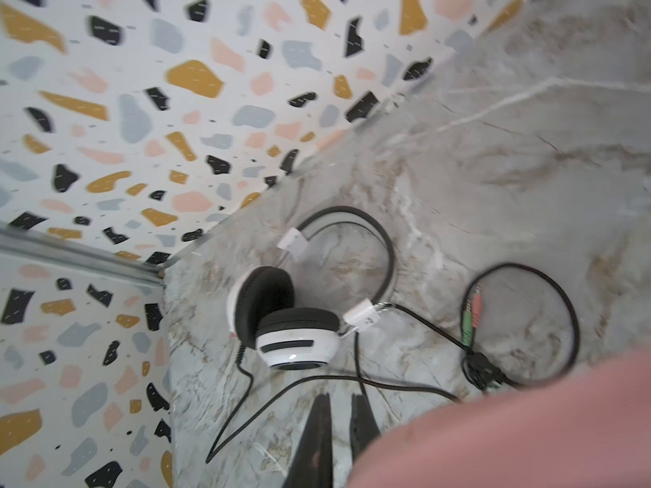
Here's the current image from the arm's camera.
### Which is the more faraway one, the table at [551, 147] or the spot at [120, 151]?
The spot at [120, 151], I'd say.

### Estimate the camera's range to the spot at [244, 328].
That's 32.3 cm.

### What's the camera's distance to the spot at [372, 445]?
It's about 6.7 cm away.

